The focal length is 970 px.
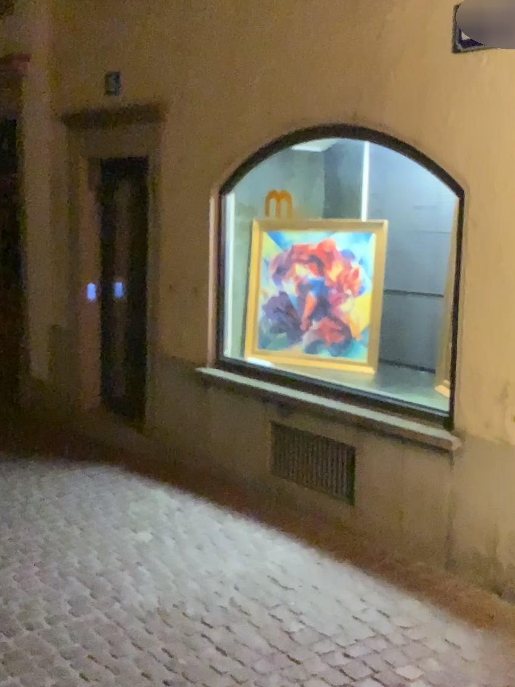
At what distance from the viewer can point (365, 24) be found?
4807mm

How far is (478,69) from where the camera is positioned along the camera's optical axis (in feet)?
14.1

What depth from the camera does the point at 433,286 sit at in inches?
193

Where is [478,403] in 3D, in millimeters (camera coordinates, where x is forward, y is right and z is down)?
(4470, 994, 268)

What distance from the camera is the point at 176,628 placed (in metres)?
4.00

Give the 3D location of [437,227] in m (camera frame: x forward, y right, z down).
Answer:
(4.87, 0.90, -0.58)

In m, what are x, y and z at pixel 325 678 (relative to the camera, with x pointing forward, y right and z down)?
(3.62, 0.24, 1.22)

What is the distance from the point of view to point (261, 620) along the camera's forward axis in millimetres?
4102

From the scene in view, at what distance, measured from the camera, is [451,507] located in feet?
15.1

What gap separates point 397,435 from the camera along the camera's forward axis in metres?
4.89

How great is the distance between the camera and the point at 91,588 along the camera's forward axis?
4.39 meters

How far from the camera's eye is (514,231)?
423cm
